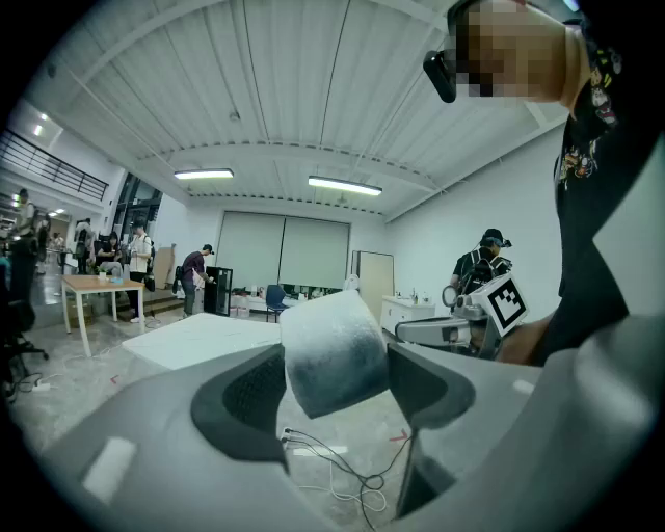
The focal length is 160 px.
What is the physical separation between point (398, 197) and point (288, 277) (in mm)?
3250

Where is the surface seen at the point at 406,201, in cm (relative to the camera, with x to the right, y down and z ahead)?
(158.7, -143.8, 309.7)

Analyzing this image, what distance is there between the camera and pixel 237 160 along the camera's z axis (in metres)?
2.123

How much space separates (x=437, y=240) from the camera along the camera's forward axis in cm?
241.0

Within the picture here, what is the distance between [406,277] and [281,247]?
3136 mm

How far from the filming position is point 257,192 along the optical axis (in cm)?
335.5

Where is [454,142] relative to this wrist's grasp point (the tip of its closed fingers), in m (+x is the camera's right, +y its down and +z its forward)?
(1.497, -1.605, 1.246)

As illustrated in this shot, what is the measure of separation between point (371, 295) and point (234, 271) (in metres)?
3.532

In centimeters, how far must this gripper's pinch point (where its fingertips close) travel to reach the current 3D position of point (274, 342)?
81.5

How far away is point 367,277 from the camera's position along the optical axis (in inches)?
139.40

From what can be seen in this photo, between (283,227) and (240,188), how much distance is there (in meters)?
1.429

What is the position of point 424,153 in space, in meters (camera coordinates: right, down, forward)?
(1.244, -1.567, 1.702)

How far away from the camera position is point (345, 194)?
10.643 feet

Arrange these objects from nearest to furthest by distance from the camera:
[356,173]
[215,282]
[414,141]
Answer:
[414,141], [356,173], [215,282]

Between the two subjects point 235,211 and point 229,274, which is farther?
point 235,211

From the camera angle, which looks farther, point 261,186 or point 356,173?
point 261,186

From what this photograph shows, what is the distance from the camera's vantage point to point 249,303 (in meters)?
3.576

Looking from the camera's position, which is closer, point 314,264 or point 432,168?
point 432,168

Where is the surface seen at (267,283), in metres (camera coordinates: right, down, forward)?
(-1.735, 0.431, 3.885)

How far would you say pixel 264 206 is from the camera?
12.161ft

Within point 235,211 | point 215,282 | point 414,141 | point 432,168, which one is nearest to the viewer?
point 414,141

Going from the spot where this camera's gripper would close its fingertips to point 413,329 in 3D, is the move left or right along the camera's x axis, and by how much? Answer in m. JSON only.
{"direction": "right", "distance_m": 0.110}

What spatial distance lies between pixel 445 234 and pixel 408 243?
3.178 feet

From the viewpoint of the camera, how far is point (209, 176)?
196.9cm

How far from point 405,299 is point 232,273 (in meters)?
3.648

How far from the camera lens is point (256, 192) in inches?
132.34

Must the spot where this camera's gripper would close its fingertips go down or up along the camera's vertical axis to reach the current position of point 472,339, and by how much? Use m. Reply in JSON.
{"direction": "down", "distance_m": 0.054}
